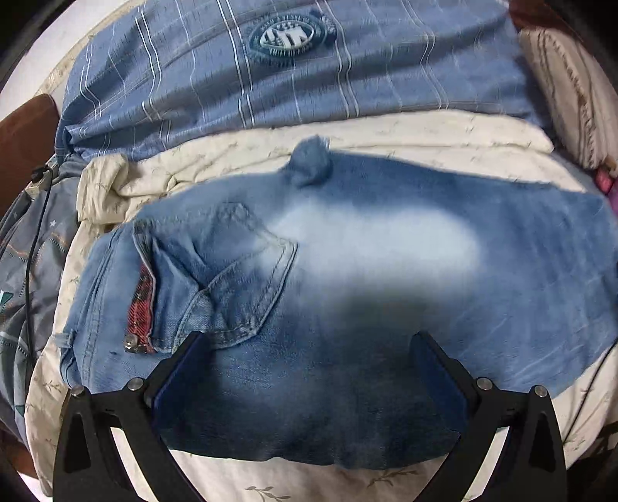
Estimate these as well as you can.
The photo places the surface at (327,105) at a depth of 30 cm.
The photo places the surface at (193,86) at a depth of 25 cm.
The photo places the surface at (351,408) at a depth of 9 cm.
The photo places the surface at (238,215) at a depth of 17 cm.
